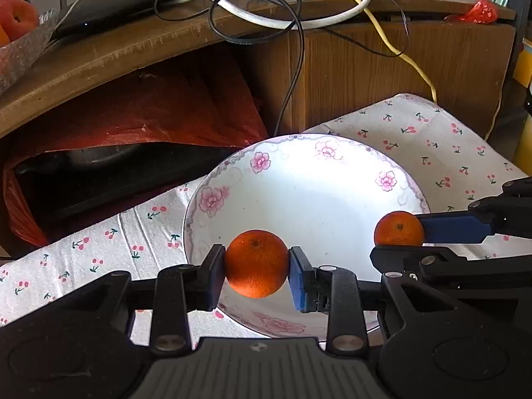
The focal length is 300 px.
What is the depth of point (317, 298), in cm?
10.8
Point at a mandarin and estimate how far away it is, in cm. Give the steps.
Position in the image: (257, 262)
Endpoints: (256, 229), (256, 297)
Span in the image = 297 - 229 = 68 px
Real span ≈ 3.3 cm
Depth = focal length * real span / span in the image = 300 * 3.3 / 68 = 14.6 cm
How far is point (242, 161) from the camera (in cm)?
26.4
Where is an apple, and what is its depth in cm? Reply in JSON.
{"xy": [22, 14], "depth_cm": 20.3}
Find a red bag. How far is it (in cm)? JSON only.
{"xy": [189, 98], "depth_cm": 35.5}
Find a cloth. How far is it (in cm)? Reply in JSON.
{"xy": [456, 168], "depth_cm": 26.4}
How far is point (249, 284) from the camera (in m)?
0.14
